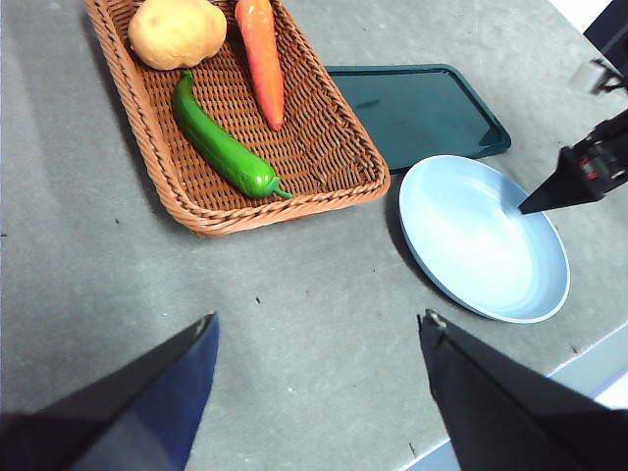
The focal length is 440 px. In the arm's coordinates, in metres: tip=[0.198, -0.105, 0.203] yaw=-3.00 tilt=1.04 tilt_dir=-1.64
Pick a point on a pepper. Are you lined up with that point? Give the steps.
Pepper: at (223, 147)
Spot straight below the gripper: (219, 455)
Offset right in the picture ≈ -0.034 m
Offset up in the picture ≈ 0.217 m
Picture right, in the arm's axes = (cos(yaw), sin(yaw)) = (cos(-3.00), sin(-3.00)) = (-0.990, -0.141)
Picture up, in the arm's axes = (-sin(yaw), cos(yaw)) = (0.141, -0.990)
Move = offset right × picture right + offset up × picture up = -0.034 × (-0.990, -0.141) + 0.217 × (0.141, -0.990) = (0.064, -0.210) m
New position = tip + move = (0.198, -0.105) + (0.064, -0.210) = (0.262, -0.315) m
Distance to move = √(0.064² + (-0.210)²) = 0.220 m
Lined up (within 0.02 m)? 0.220 ≥ 0.02, so no
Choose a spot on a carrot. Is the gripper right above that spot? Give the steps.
Carrot: at (262, 61)
Spot straight below the gripper: (219, 455)
Offset right in the picture ≈ -0.013 m (measured parallel to the ground, though from here the point appears right of the landing spot)
Offset up in the picture ≈ 0.334 m
Picture right, in the arm's axes = (cos(yaw), sin(yaw)) = (cos(-3.00), sin(-3.00)) = (-0.990, -0.141)
Picture up, in the arm's axes = (-sin(yaw), cos(yaw)) = (0.141, -0.990)
Move = offset right × picture right + offset up × picture up = -0.013 × (-0.990, -0.141) + 0.334 × (0.141, -0.990) = (0.060, -0.329) m
New position = tip + move = (0.198, -0.105) + (0.060, -0.329) = (0.258, -0.434) m
Distance to move = √(0.060² + (-0.329)²) = 0.334 m
Lined up (within 0.02 m)? 0.334 ≥ 0.02, so no
